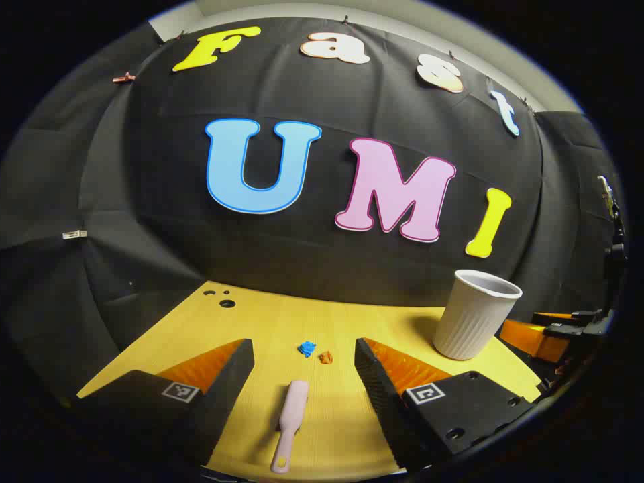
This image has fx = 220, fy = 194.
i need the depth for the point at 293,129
47.1cm, roughly.

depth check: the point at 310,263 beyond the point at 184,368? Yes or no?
Yes

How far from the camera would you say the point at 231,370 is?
Maybe 9.7cm.

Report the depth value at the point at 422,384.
7.9cm, roughly.

